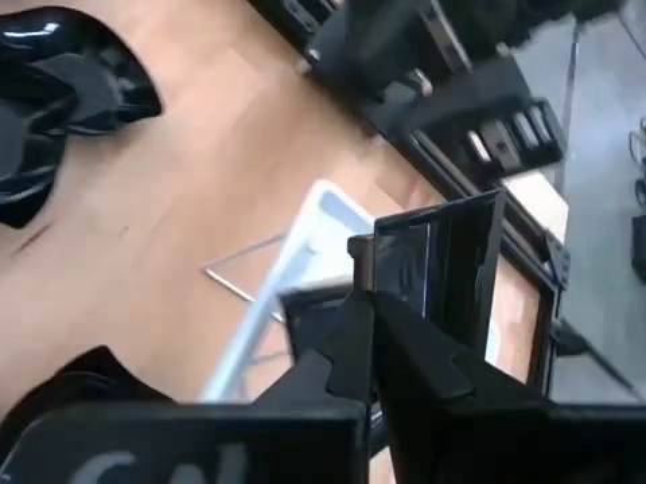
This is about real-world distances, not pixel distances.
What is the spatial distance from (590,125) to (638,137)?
0.834 metres

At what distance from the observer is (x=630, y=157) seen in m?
3.202

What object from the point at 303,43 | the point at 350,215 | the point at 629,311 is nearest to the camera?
the point at 350,215

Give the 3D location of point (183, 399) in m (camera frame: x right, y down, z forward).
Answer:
(-0.092, 0.104, 0.287)

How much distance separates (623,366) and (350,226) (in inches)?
110.12

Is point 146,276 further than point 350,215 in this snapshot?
Yes

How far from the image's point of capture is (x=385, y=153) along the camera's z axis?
461 mm

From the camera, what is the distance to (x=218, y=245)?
0.329 metres

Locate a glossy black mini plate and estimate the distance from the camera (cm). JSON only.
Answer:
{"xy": [439, 262], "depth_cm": 12.7}

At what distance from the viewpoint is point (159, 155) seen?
12.60 inches

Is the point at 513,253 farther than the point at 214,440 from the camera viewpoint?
Yes

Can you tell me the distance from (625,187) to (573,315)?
4.480 ft

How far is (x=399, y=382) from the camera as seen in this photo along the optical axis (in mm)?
75

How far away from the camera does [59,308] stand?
0.260 meters

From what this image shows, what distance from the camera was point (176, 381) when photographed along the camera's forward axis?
28.8cm

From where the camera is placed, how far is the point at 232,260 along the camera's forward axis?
0.332 m

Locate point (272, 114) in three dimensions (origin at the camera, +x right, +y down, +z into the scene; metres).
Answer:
(-0.045, -0.113, 0.389)

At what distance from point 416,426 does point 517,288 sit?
52.6 centimetres
